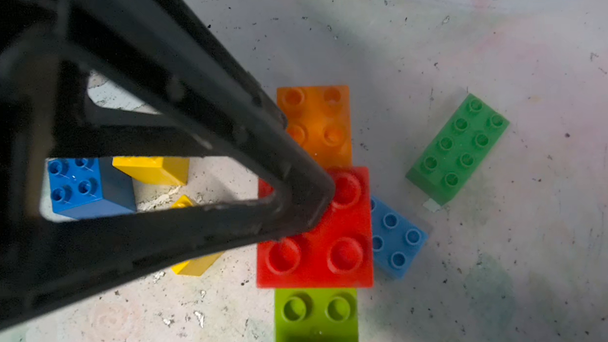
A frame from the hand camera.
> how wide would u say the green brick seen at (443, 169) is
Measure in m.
Roughly 0.031 m
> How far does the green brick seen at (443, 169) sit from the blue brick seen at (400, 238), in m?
Roughly 0.053 m
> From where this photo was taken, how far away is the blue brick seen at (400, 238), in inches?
Roughly 8.2 in
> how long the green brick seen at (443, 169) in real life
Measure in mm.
Roughly 69 mm
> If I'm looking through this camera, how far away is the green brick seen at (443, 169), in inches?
Roughly 8.6 in
